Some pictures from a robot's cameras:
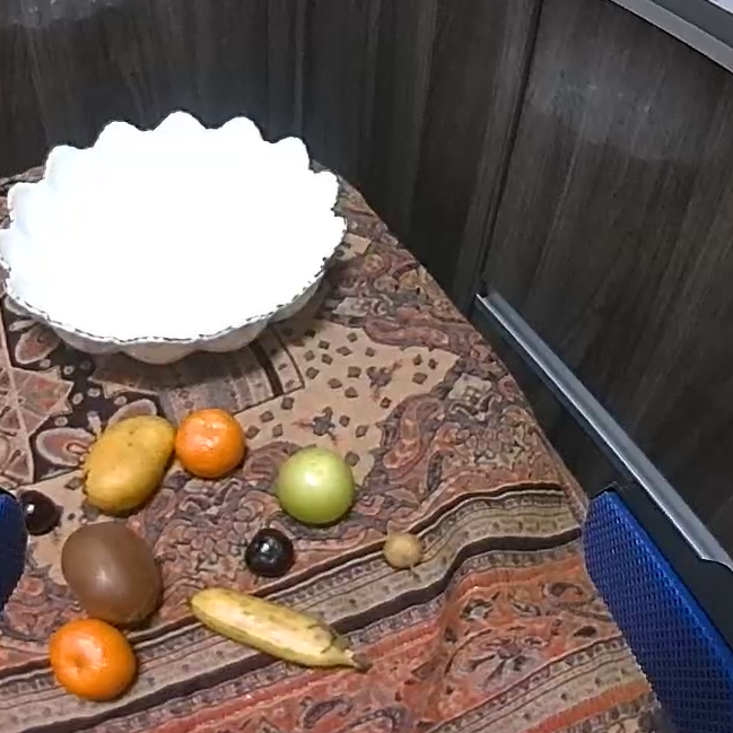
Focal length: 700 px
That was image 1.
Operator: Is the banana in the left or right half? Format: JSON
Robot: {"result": "left"}
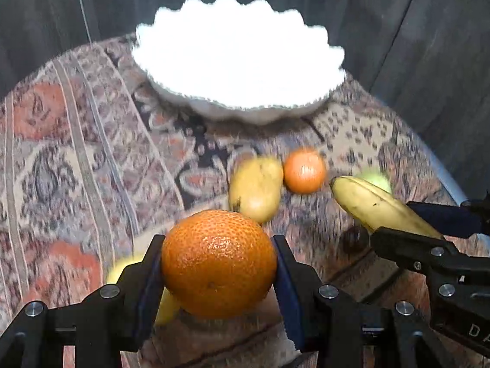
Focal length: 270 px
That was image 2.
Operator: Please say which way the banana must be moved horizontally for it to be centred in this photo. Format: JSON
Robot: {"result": "left"}
